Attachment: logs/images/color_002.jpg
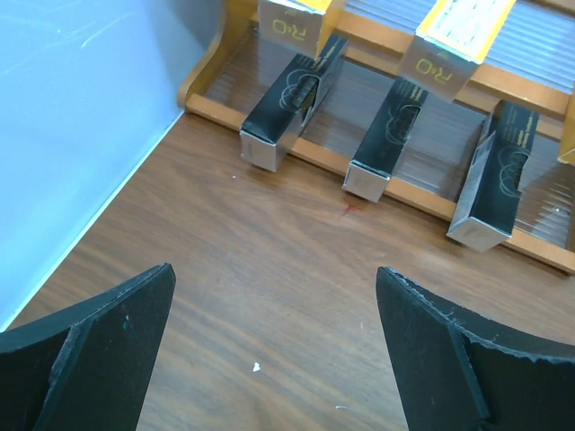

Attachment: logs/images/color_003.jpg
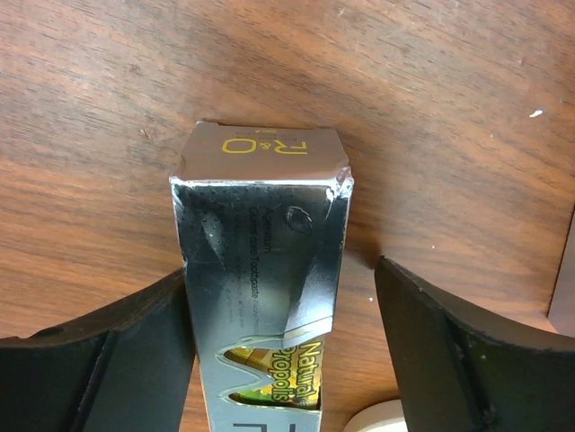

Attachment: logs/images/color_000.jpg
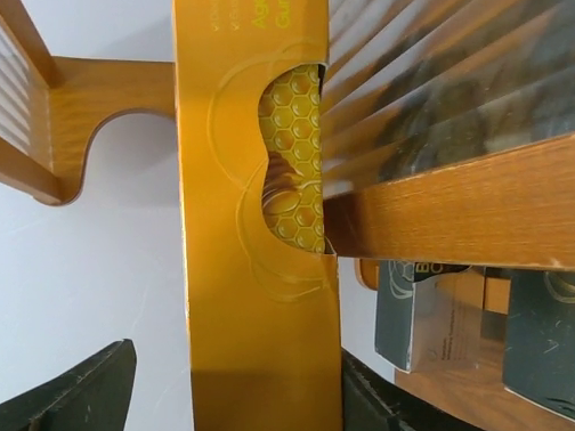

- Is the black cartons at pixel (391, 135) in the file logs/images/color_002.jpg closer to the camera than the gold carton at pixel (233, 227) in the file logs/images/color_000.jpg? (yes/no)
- no
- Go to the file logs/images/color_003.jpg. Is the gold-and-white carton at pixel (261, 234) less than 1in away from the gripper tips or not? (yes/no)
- no
